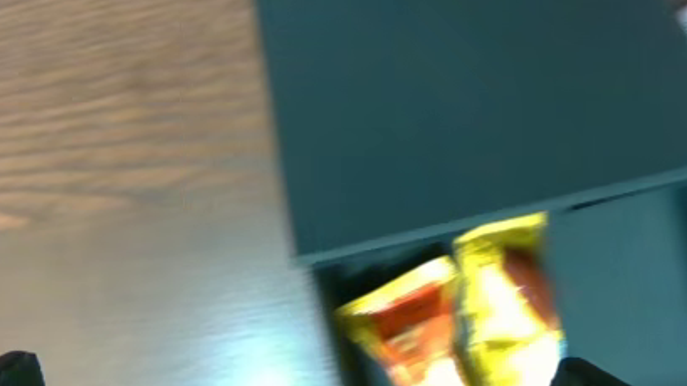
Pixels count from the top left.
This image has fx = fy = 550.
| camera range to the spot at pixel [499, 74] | 26.7 cm |
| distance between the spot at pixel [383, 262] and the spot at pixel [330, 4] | 15.0 cm |
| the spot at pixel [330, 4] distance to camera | 30.0 cm |
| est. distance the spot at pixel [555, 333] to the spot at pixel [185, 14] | 27.5 cm |
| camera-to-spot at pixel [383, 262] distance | 32.3 cm |
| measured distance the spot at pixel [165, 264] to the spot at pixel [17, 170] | 11.9 cm |
